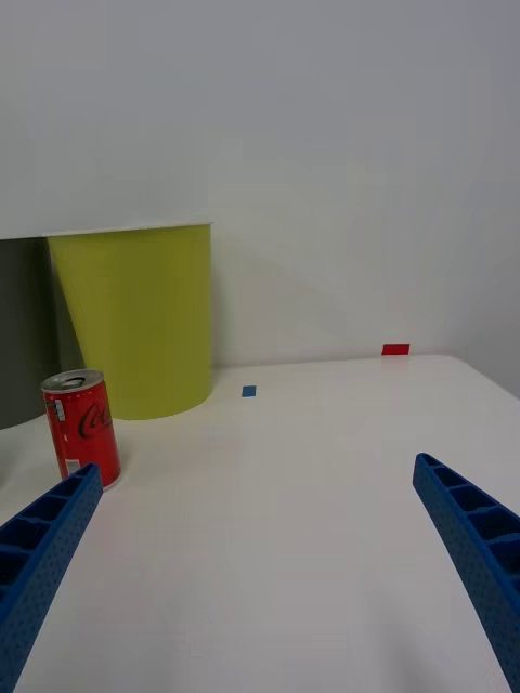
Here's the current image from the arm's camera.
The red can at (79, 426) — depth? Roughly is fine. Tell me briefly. The range from the camera to the red can at (79, 426) is 14 in.
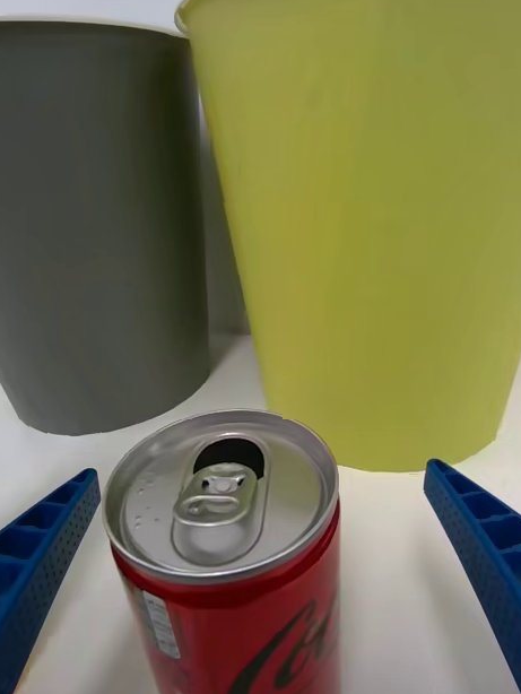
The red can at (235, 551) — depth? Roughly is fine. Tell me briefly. The range from the camera to the red can at (235, 551) is 3 in.
